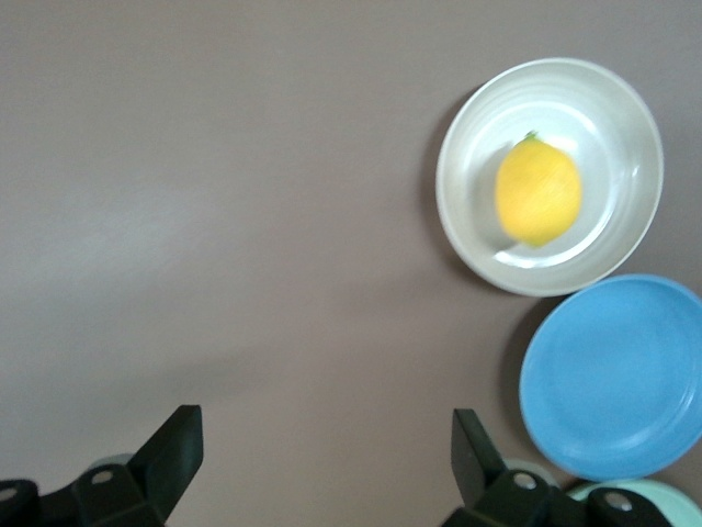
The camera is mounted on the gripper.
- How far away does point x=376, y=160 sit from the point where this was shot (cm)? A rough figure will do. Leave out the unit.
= 37
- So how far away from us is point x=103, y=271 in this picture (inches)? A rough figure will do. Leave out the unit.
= 15
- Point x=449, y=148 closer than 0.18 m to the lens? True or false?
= false
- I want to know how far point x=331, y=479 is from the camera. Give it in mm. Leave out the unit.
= 410
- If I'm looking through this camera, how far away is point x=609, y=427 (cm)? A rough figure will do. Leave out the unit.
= 41
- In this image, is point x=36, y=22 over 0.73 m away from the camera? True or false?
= false
